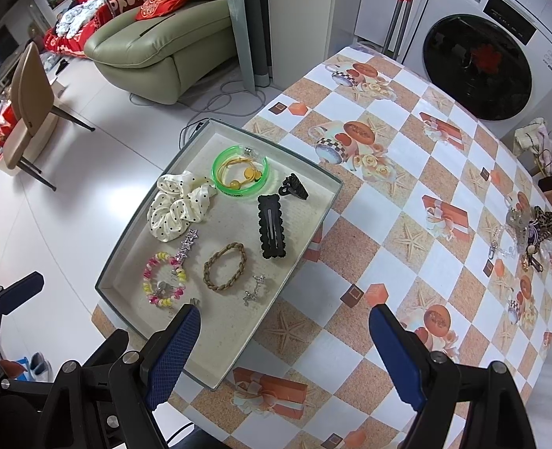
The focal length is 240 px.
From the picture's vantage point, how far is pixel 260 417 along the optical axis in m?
0.236

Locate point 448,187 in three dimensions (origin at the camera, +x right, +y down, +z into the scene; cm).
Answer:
(28.2, -6.8, 32.0)

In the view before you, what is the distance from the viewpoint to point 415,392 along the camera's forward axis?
0.056m

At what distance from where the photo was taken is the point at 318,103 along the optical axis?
372 mm

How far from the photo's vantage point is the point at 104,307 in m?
0.279

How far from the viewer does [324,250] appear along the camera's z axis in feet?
0.985

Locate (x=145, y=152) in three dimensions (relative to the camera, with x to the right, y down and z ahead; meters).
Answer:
(-0.656, -0.372, 1.056)

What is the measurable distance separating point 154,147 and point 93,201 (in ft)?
1.434

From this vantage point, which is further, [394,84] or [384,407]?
[394,84]

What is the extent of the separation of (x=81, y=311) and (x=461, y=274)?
140.2 centimetres

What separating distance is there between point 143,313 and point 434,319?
403mm

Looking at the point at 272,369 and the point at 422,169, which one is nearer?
the point at 272,369

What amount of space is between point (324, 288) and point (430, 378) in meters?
0.229

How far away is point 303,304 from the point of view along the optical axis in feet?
0.924

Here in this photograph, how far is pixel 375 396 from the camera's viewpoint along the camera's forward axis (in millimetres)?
238

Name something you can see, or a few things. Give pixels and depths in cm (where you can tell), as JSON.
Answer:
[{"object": "green bangle", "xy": [241, 169]}, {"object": "brown braided band", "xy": [224, 266]}, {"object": "black scalloped clip", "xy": [271, 226], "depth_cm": 30.0}, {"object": "shallow grey tray", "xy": [313, 226]}, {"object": "cream polka-dot scrunchie", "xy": [178, 207], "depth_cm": 28.0}]

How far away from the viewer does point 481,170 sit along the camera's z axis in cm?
32.7

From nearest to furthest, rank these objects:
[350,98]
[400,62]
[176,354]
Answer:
[176,354] < [350,98] < [400,62]
